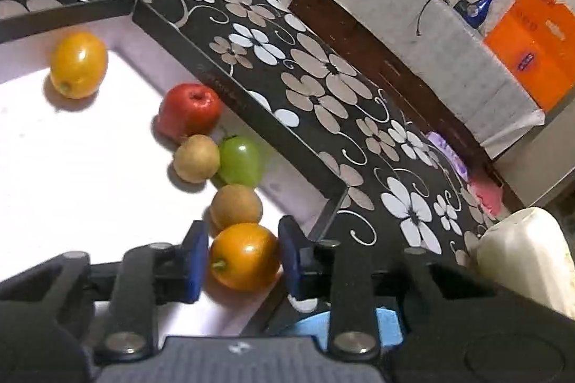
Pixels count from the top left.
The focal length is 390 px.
Does sliding the red apple across to the orange located at (245, 251) bring it closer to the camera or take it farther from the camera? closer
Is the orange located at (245, 251) down or up from the red apple, going by the image? down
From this view, does the red apple appear narrower than 0.01 m? Write 1 for yes and 0 for no. 0
Which side of the image should the red apple move toward to become horizontally centred? right
